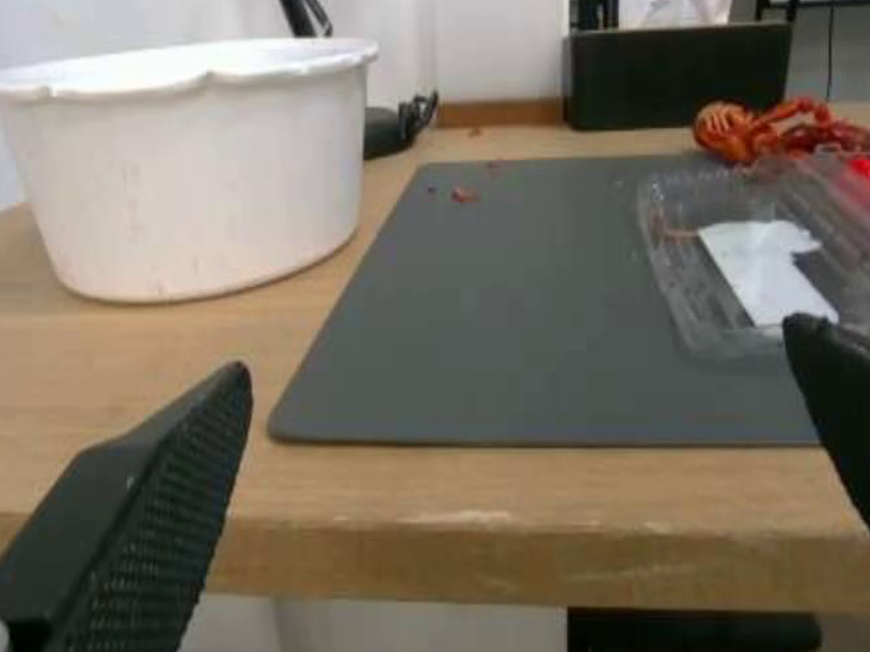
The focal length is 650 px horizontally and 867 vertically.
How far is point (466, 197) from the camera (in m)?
0.489
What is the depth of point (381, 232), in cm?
43.1
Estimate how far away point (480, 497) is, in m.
0.200
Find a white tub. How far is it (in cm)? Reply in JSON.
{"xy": [189, 169], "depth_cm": 32.2}
